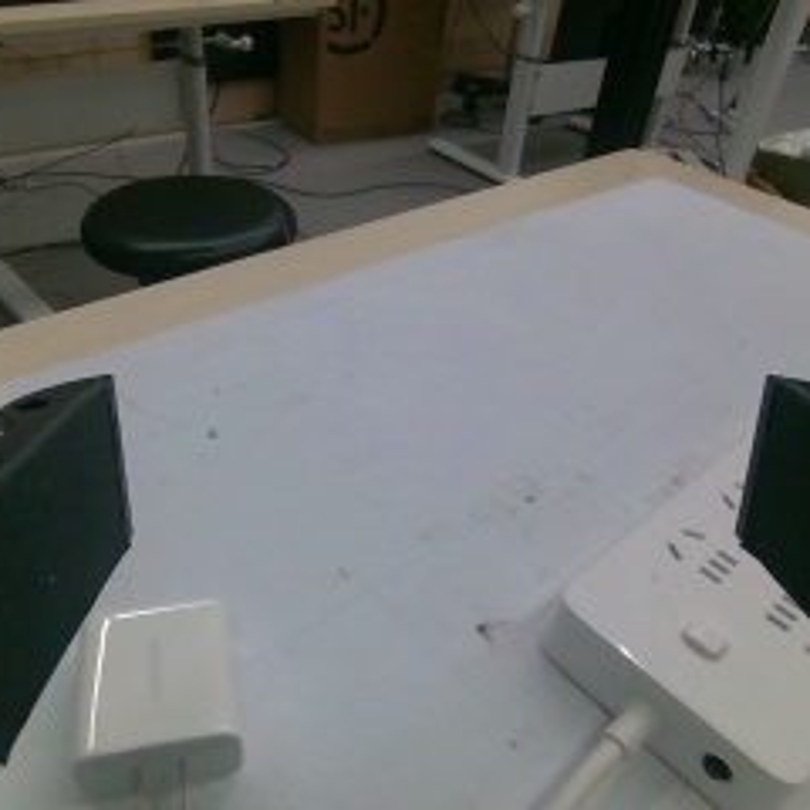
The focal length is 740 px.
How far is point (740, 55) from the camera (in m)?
3.238
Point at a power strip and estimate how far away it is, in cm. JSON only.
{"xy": [680, 632], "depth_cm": 24.2}
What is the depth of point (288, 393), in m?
0.378
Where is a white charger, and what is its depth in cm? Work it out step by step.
Pixel: (156, 744)
Endpoints: (82, 707), (233, 692)
Apparent span = sqrt((233 - 82)^2 + (707 - 692)^2) = 152 px
Physical span ≈ 4.4 cm
Depth = focal length * physical span / apparent span = 740 * 4.4 / 152 = 21.4 cm
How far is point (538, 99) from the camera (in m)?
2.259
